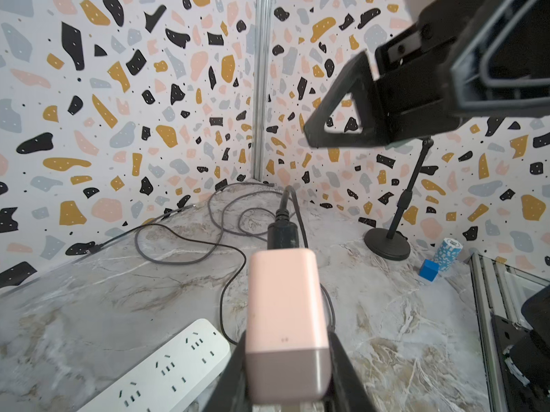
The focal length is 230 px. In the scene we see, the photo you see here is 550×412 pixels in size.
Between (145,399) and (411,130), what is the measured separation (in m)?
0.37

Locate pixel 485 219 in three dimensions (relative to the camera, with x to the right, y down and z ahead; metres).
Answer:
(0.556, 0.033, 0.583)

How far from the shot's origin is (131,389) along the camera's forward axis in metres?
0.27

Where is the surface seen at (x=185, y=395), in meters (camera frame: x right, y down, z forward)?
(-0.105, 0.211, 0.271)

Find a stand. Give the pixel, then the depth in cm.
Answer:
(407, 192), 53.2 cm

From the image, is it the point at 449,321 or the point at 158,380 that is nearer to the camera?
the point at 158,380

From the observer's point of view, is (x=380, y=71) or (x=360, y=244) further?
(x=360, y=244)

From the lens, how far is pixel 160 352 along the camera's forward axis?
1.019 ft

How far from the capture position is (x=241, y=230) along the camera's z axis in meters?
0.60

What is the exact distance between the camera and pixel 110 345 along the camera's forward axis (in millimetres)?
341

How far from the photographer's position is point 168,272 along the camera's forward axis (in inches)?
18.24

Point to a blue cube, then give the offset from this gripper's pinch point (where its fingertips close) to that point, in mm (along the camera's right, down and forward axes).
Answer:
(428, 270), offset (347, 84, 415)

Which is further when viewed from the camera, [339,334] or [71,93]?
[71,93]

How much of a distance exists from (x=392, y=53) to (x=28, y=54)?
50.0 cm

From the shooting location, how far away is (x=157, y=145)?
566 mm

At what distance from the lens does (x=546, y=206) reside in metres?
0.52

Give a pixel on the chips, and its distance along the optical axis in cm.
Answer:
[447,250], 51.1 cm

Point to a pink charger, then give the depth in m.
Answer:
(284, 303), 0.069 m

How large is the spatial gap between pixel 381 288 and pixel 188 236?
44.9 cm

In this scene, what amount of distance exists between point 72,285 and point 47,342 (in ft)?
0.34

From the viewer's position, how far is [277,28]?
0.71m
